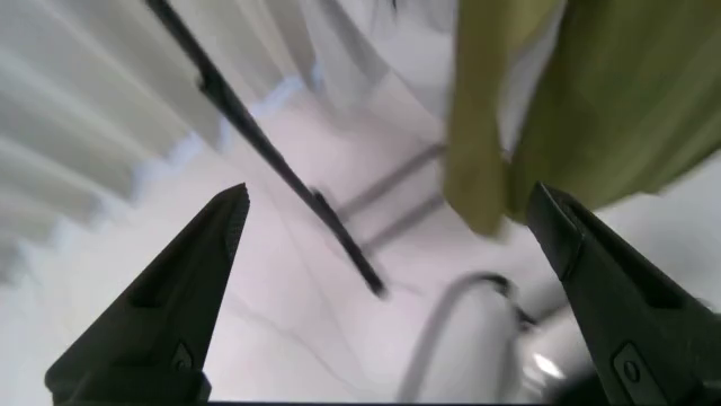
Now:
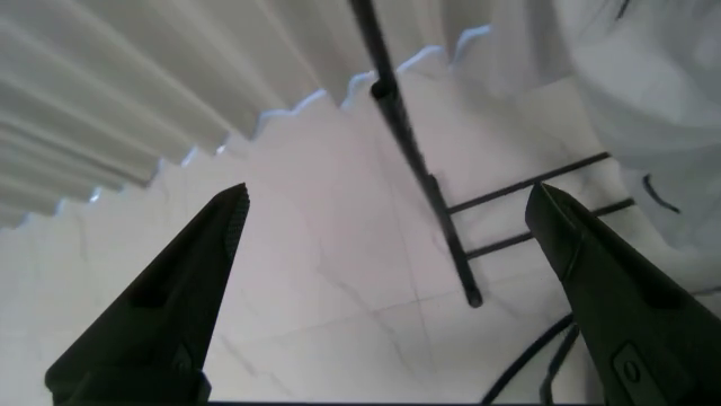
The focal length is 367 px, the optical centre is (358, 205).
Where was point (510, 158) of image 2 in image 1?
[379, 160]
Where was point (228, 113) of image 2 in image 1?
[96, 176]
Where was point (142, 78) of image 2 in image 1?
out of view
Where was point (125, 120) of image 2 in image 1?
out of view
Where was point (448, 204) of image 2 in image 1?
[334, 209]
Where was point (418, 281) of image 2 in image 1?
[325, 289]
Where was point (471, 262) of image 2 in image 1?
[369, 258]
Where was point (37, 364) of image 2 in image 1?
out of view
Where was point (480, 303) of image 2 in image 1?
[386, 294]
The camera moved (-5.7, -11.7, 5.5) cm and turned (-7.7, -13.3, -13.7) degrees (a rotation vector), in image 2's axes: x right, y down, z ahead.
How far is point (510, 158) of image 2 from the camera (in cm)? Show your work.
Match in image 1: (379, 160)
Lens distortion: small
With the camera's turn undone = (379, 160) rotated by (7.7, 13.3, 13.7) degrees = (485, 123)
Shift in y = 123 - 158 = -35 px
Pixels from centre = 123 - 205 = -82 px
Depth = (focal length * move down - pixels from centre * move ahead) / shift = (367 * (-11.7) - (-82) * 5.5) / (-35) = (-4293.9 - (-451)) / (-35) = -3842.9 / (-35) = 109.8 cm
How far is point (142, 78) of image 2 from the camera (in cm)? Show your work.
Match in image 1: out of view, so can't triangulate
Depth ~ 109.5 cm
